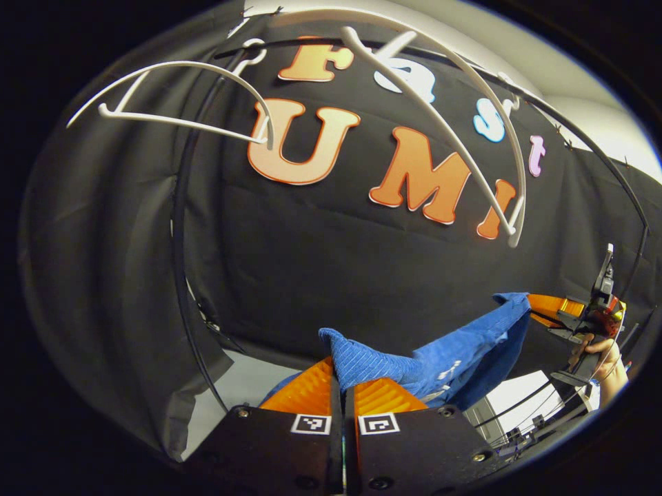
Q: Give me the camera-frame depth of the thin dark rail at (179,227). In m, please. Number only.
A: 0.240
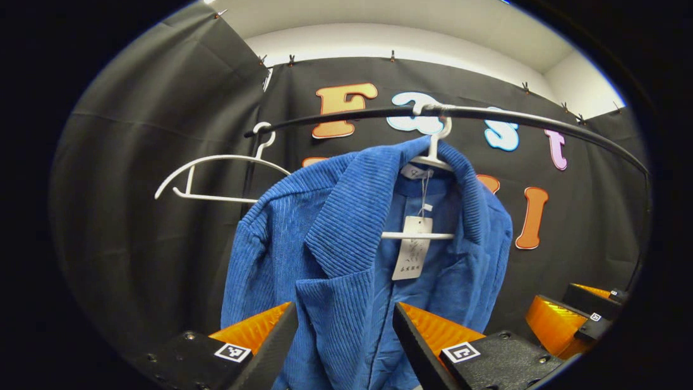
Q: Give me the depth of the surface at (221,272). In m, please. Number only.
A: 0.660
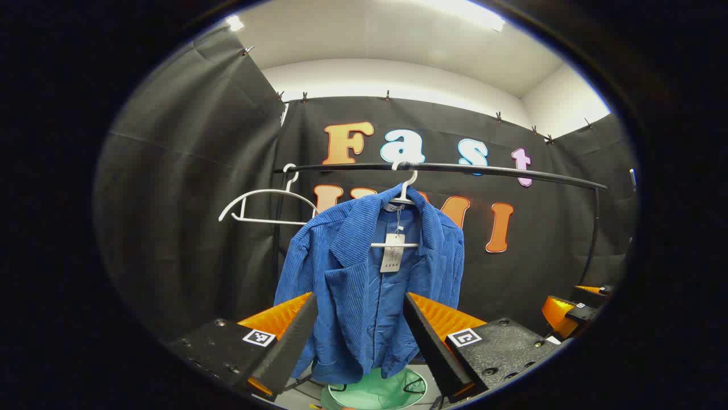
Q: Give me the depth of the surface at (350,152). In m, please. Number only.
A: 0.901
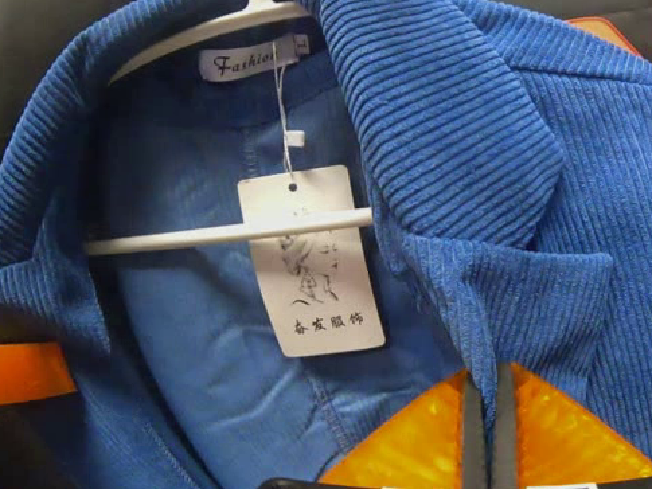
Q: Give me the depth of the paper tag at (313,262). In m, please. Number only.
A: 0.199
